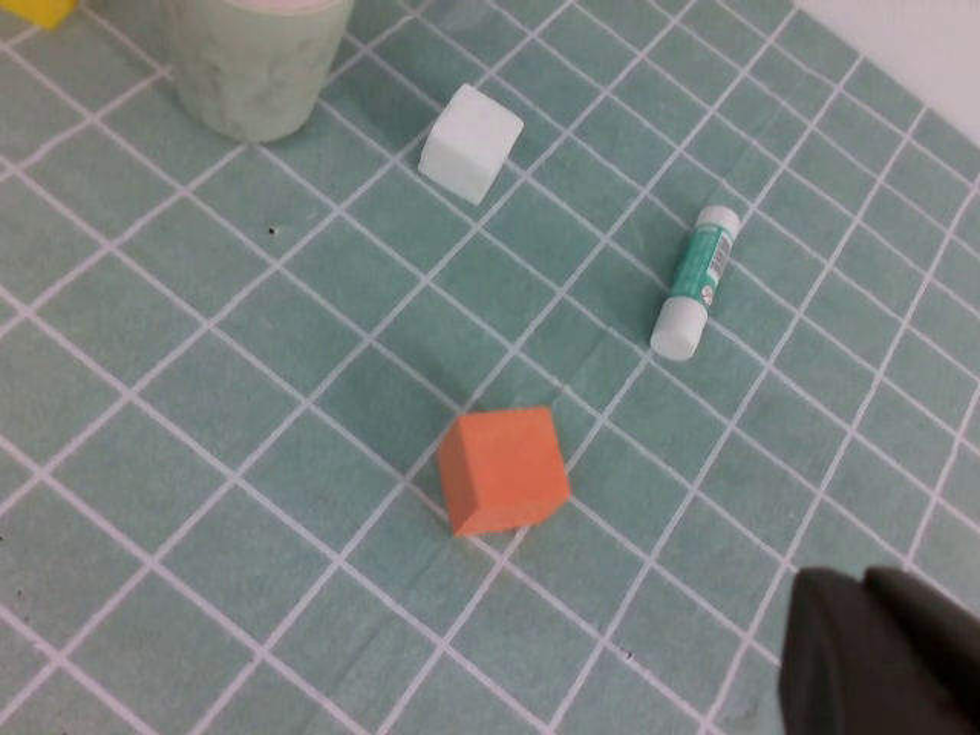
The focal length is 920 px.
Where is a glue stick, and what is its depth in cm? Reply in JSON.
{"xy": [682, 320], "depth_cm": 41.2}
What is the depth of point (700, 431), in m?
0.414
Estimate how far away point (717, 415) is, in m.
0.421
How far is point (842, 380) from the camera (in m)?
0.454
